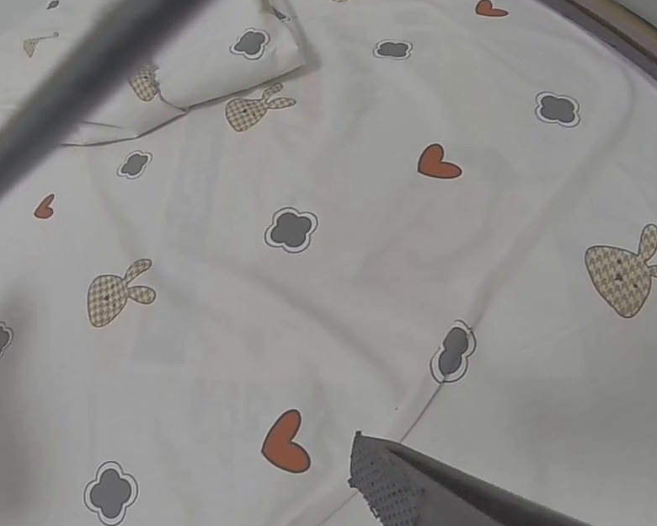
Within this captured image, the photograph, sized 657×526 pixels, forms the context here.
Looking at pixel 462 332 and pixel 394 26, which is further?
pixel 394 26

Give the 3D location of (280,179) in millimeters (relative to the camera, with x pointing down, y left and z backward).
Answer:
(-82, 44, -427)

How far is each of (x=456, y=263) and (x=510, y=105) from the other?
0.188 meters

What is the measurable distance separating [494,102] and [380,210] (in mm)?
174

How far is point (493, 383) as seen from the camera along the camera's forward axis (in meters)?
0.304

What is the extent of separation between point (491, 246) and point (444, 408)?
131 mm

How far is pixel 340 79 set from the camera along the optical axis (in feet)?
1.610

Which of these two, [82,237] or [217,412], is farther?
[82,237]

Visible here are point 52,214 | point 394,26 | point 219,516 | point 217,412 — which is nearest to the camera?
point 219,516

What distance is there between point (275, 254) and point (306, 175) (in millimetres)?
90

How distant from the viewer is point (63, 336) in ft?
1.200

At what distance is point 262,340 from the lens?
1.125 ft

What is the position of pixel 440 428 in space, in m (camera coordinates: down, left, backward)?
(0.107, -0.078, -0.293)

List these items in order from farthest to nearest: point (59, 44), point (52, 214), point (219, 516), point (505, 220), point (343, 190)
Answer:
point (59, 44) → point (52, 214) → point (343, 190) → point (505, 220) → point (219, 516)

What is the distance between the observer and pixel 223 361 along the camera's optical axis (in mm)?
337

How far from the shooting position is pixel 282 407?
0.313 m

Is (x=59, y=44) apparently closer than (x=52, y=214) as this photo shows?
No

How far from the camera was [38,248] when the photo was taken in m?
0.436

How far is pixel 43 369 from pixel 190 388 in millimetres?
162

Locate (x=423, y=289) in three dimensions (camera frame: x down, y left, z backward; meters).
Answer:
(0.020, -0.072, -0.347)

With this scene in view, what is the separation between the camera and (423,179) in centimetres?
40.1

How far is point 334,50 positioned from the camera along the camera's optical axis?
52.2 cm

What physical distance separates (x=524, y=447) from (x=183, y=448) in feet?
0.774
